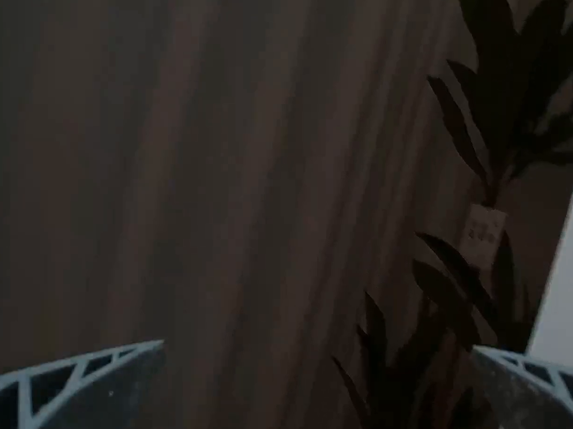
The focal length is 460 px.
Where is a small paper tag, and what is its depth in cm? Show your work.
Pixel: (486, 222)
Edges: (472, 265), (489, 208)
Span in pixels = sqrt((489 - 472)^2 + (265 - 208)^2) = 59 px
Actual span: about 12.7 cm
Depth = focal length * actual span / span in pixels = 460 * 12.7 / 59 = 99.0 cm
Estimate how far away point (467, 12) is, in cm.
95.6
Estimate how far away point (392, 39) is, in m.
1.106
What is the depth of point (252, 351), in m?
1.089
